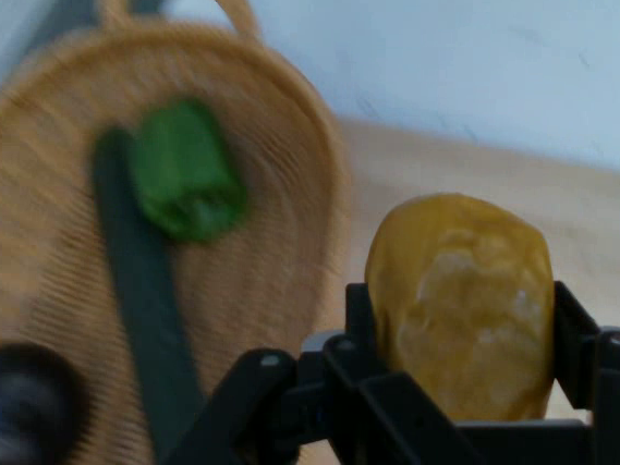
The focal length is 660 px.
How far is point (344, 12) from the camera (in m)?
0.537
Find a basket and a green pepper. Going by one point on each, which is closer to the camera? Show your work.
Basket: at (50, 216), depth ≈ 47.7 cm
Green pepper: at (186, 173), depth ≈ 40.5 cm
Depths: 40.5 < 47.7
Closer to the camera: green pepper
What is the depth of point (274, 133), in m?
0.472
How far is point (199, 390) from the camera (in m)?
0.378
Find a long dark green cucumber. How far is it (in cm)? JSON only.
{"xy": [142, 292], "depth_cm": 40.5}
